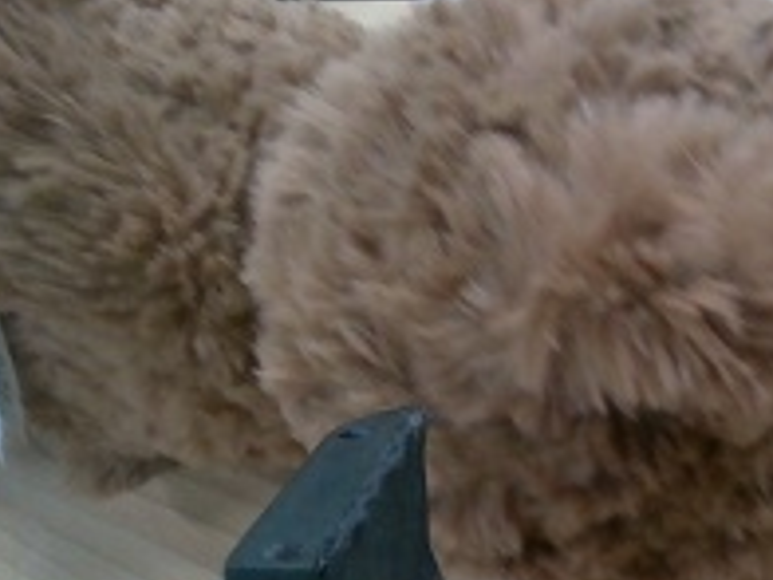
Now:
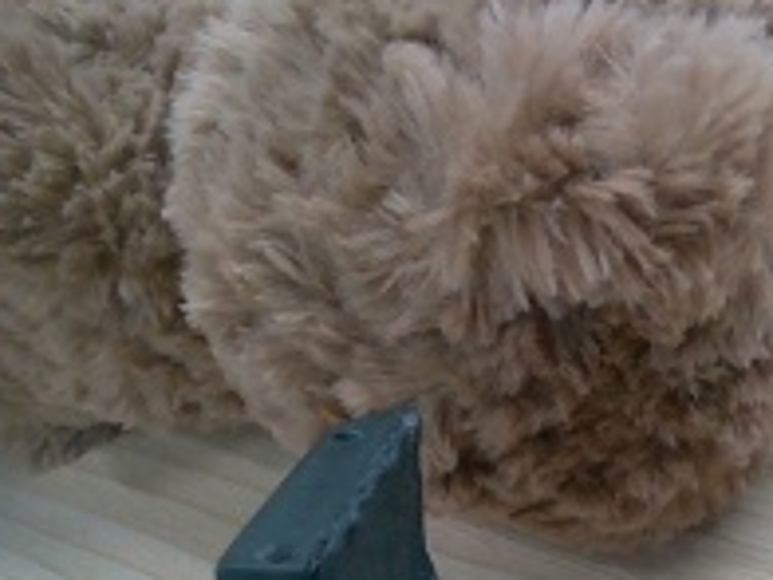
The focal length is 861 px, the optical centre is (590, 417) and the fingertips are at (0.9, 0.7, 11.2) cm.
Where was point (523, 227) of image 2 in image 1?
[604, 334]
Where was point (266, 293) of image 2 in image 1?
[341, 372]
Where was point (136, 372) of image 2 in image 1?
[205, 418]
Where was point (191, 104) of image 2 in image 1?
[276, 175]
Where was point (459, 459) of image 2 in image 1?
[523, 544]
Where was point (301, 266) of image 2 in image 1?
[377, 349]
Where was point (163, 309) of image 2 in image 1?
[236, 363]
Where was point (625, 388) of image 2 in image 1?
[694, 484]
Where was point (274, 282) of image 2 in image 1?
[349, 361]
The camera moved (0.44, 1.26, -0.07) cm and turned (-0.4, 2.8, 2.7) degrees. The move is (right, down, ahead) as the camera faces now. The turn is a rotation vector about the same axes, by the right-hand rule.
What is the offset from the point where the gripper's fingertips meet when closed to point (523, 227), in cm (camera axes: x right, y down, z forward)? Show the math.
Match in image 1: (604, 334)
Lens distortion: small
Without the rotation = (604, 334) rotated by (0.4, -2.8, -2.7) degrees = (558, 328)
Parallax in y = 328 - 227 = 101 px
Pixels from centre = 328 - 417 = -89 px
Depth = (focal length × move down - pixels from centre × move ahead) / parallax = (861 × 1.26 - (-89) × (-0.07)) / 101 = (1084.86 - 6.23) / 101 = 1078.63 / 101 = 10.7 cm
Right of the camera = (x - centre x) × depth / focal length = (523 - 590) × 10.7 / 861 = -0.8 cm
Down from the camera = (y - centre y) × depth / focal length = (227 - 417) × 10.7 / 861 = -2.4 cm
Offset = (right, down, depth) - fingertips = (-0.8, -2.4, 10.7) - (0.9, 0.7, 11.2) = (-1.7, -3.1, -0.5) cm
Between the fingers? no
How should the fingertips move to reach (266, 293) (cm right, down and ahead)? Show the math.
Match in image 1: (341, 372)
Lens distortion: small
Without the rotation = (341, 372) rotated by (0.4, -2.8, -2.7) degrees = (293, 378)
Parallax in y = 378 - 293 = 85 px
Pixels from centre = 378 - 417 = -39 px
Depth = (focal length × move down - pixels from centre × move ahead) / parallax = (861 × 1.26 - (-39) × (-0.07)) / 85 = (1084.86 - 2.73) / 85 = 1082.13 / 85 = 12.7 cm
Right of the camera = (x - centre x) × depth / focal length = (266 - 590) × 12.7 / 861 = -4.8 cm
Down from the camera = (y - centre y) × depth / focal length = (293 - 417) × 12.7 / 861 = -1.8 cm
Offset = (right, down, depth) - fingertips = (-4.8, -1.8, 12.7) - (0.9, 0.7, 11.2) = (-5.7, -2.5, 1.5) cm
Between the fingers? no
